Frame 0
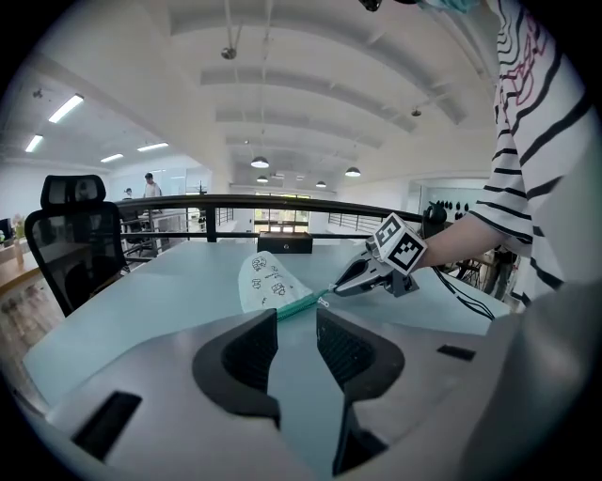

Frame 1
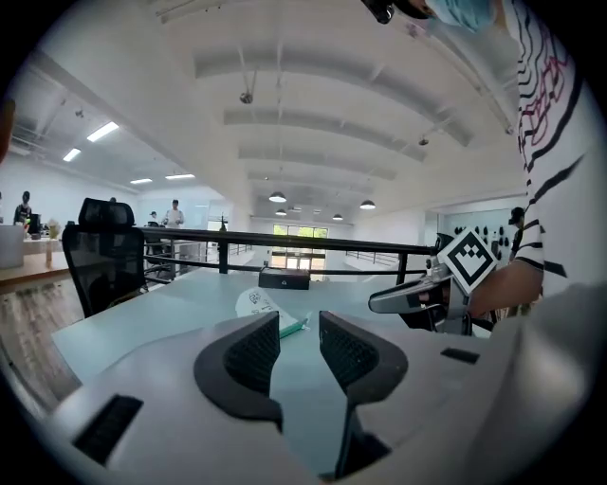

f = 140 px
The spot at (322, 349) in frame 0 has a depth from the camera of 0.3 feet.
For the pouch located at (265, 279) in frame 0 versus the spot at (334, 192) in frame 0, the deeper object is the spot at (334, 192) in frame 0.
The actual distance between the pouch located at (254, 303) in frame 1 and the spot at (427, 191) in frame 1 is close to 18.6 feet.
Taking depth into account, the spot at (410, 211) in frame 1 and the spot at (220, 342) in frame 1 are 19.2 feet apart.
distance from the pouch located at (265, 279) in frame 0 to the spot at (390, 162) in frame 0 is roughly 19.4 feet
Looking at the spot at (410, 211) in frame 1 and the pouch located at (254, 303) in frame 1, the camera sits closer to the pouch located at (254, 303) in frame 1.
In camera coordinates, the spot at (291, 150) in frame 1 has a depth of 12.8 feet.
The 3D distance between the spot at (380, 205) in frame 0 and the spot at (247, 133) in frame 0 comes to 17.4 feet.
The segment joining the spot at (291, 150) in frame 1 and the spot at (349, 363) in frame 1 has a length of 15.8 feet.
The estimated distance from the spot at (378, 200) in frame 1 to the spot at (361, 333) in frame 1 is 21.2 feet.
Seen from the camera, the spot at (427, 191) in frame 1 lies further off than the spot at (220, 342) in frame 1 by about 11.9 feet.
